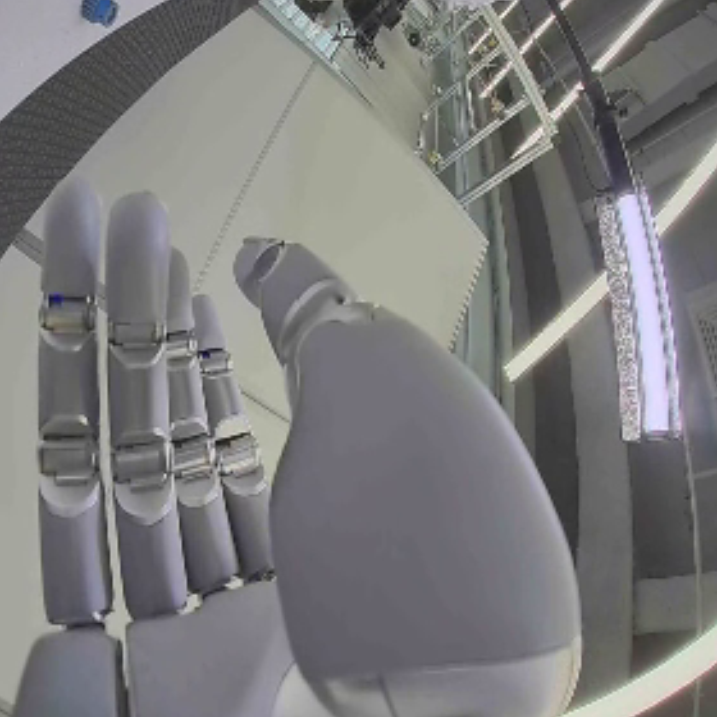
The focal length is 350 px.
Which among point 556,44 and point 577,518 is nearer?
point 577,518

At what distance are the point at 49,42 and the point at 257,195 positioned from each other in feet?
3.38

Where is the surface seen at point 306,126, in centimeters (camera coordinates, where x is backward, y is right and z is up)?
(-114.0, -17.1, 67.2)

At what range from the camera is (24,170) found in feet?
0.62

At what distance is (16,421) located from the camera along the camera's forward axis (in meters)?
0.73

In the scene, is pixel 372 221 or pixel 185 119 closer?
pixel 185 119

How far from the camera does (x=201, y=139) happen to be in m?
1.01

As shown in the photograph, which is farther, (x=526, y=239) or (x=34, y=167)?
(x=526, y=239)

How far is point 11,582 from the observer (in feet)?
2.36

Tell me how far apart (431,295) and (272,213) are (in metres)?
0.69

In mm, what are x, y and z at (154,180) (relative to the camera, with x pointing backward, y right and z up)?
(-957, -656, 484)

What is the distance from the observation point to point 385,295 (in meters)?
1.33

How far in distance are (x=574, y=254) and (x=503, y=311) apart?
73.7 centimetres

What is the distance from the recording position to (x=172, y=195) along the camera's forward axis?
0.99 meters

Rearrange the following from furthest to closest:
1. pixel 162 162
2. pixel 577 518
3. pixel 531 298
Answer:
pixel 531 298 → pixel 577 518 → pixel 162 162

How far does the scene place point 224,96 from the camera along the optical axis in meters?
1.02

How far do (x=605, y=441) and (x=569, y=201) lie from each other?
1.64m

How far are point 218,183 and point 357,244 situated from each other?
527 mm

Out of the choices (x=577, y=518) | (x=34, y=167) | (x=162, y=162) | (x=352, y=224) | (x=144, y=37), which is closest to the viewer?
(x=34, y=167)

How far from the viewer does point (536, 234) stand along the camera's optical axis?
9.117 ft

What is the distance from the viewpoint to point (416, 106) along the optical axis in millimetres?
2798

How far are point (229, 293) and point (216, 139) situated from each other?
43.7 centimetres

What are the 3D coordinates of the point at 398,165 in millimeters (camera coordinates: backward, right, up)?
(-1273, 166, 597)
